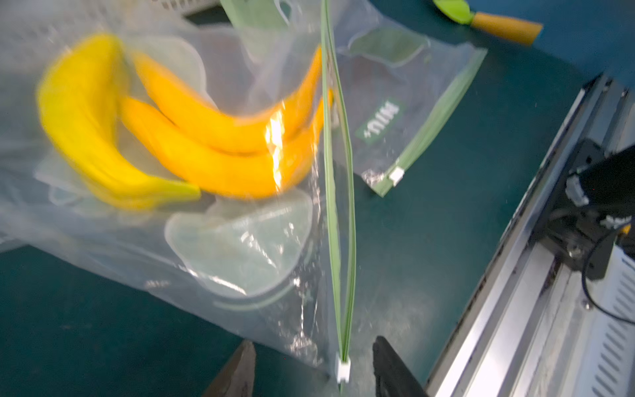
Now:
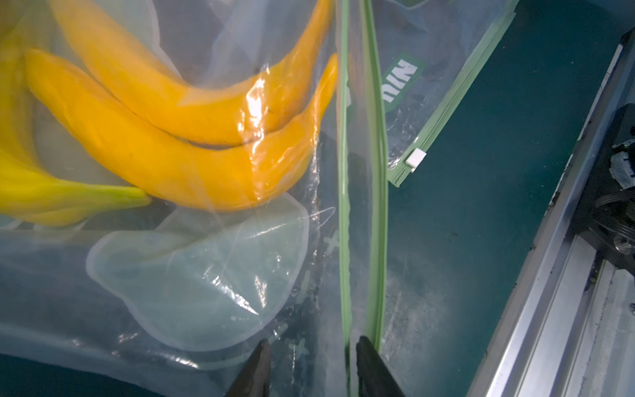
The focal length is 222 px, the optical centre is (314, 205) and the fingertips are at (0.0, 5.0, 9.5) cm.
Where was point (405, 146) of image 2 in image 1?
[389, 165]
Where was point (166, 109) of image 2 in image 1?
[213, 132]
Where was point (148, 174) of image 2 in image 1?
[204, 174]
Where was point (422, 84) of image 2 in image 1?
[403, 121]
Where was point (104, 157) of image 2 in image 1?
[172, 165]
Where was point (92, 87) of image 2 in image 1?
[164, 120]
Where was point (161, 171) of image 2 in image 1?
[213, 172]
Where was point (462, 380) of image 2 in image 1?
[432, 350]
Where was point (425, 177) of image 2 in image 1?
[406, 192]
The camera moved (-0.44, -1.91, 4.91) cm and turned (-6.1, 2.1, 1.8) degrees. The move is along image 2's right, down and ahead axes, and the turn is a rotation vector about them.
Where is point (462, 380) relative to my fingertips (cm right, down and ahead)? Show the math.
In image 1: (432, 350)
Lens distortion: small
With the camera's turn undone = (432, 350) rotated by (6.1, -2.1, -1.8) degrees = (419, 313)
Shift in y = 313 - 380 = -67 px
Pixels from centre = 313 - 205 = 108 px
Depth = (focal length * move down - pixels from centre * move ahead) / shift = (222 * (-1.91) - 108 * 4.91) / (-67) = (-424.02 - 530.28) / (-67) = -954.3 / (-67) = 14.2 cm
Right of the camera ~ 9.5 cm
Down from the camera ~ 10.5 cm
From the fingertips = (right, down, depth) - fingertips = (9.5, 10.5, 14.2) - (0.0, 5.0, 9.5) = (9.5, 5.5, 4.7) cm
Between the fingers? no
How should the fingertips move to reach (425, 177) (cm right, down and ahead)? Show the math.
In image 1: (406, 192)
Lens distortion: small
With the camera's turn undone = (406, 192) rotated by (6.1, -2.1, -1.8) degrees = (397, 166)
Shift in x = 397 - 425 = -28 px
Pixels from centre = 397 - 314 = 83 px
Depth = (focal length * move right - pixels from centre * move ahead) / shift = (222 * (-0.44) - 83 * 4.91) / (-28) = (-97.68 - 407.53) / (-28) = -505.21 / (-28) = 18.0 cm
Right of the camera ~ 9.0 cm
Down from the camera ~ -2.1 cm
From the fingertips = (right, down, depth) - fingertips = (9.0, -2.1, 18.0) - (0.0, 5.0, 9.5) = (9.0, -7.1, 8.5) cm
Between the fingers? no
